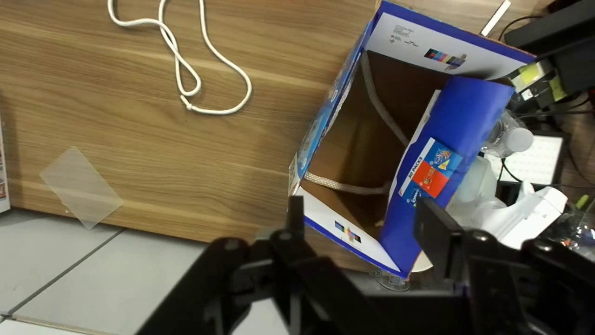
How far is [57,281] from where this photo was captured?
0.50 meters

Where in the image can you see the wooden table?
[186, 171]

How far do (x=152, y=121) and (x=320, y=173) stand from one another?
1.017ft

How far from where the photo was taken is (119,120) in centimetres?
60.3

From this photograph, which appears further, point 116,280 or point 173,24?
point 173,24

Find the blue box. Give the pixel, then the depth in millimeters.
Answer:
(362,144), 591 millimeters

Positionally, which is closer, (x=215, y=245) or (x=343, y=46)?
(x=215, y=245)

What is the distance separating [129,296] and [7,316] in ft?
0.45

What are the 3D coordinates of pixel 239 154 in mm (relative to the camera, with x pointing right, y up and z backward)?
(-107, 27, -610)

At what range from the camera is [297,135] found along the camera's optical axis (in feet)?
1.96

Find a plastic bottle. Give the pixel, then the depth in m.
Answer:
(505,135), 0.398 m

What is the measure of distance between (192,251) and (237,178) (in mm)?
170

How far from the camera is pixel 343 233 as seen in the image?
0.41m

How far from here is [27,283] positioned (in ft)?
1.57

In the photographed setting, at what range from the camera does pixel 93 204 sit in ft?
2.10

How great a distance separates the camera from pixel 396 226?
0.43 metres

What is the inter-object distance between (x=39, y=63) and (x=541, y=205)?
0.76m

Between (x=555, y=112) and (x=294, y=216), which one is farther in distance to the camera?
(x=555, y=112)

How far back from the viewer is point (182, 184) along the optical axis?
62.8 cm

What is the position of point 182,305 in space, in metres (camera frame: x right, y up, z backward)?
(-0.030, -0.035, -0.088)
